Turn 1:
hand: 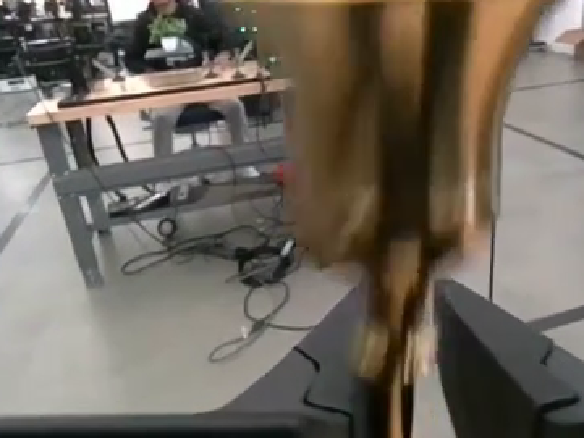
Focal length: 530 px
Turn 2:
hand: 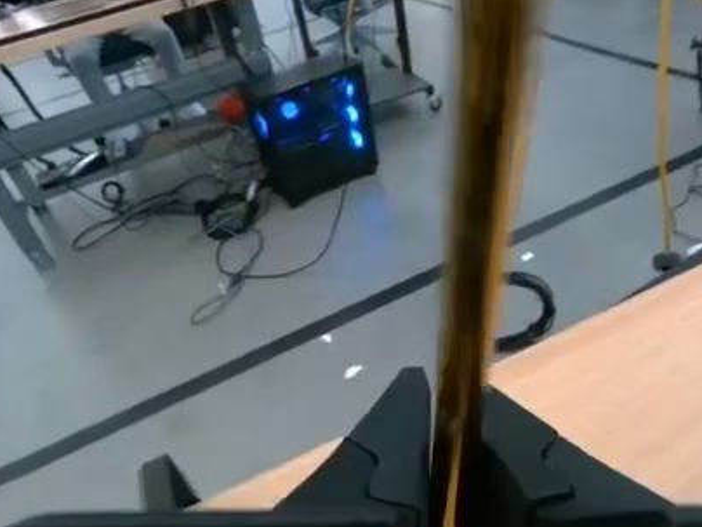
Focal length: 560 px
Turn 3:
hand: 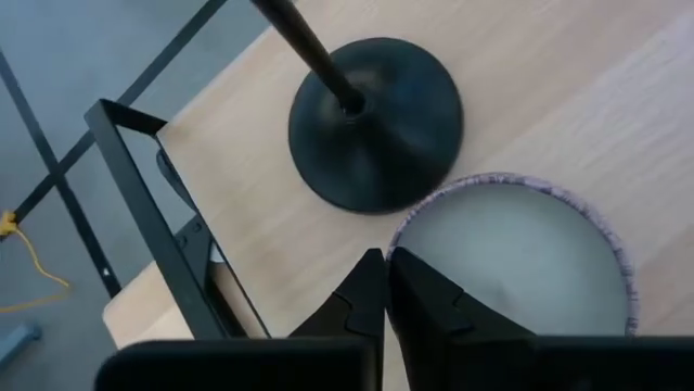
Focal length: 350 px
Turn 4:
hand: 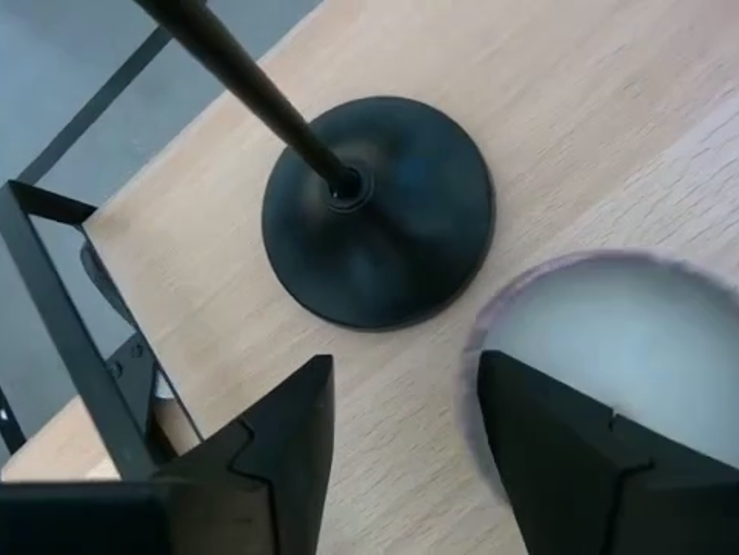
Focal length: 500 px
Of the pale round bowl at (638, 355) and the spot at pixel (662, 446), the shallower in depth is the spot at pixel (662, 446).
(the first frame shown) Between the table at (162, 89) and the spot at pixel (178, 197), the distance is 0.7 m.
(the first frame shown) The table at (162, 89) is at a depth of 2.3 m.
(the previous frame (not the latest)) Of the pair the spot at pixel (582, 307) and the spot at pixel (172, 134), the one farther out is the spot at pixel (172, 134).
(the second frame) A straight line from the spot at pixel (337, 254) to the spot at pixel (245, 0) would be 1.2 m long.
